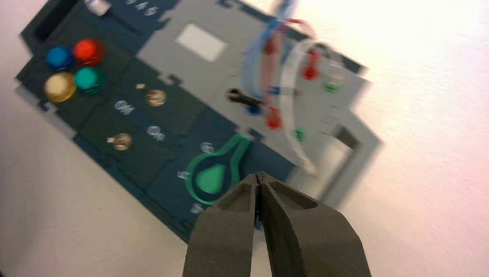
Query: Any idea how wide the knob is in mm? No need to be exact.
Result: Approximately 23 millimeters.
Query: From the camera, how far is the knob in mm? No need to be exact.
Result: Approximately 200 millimeters.
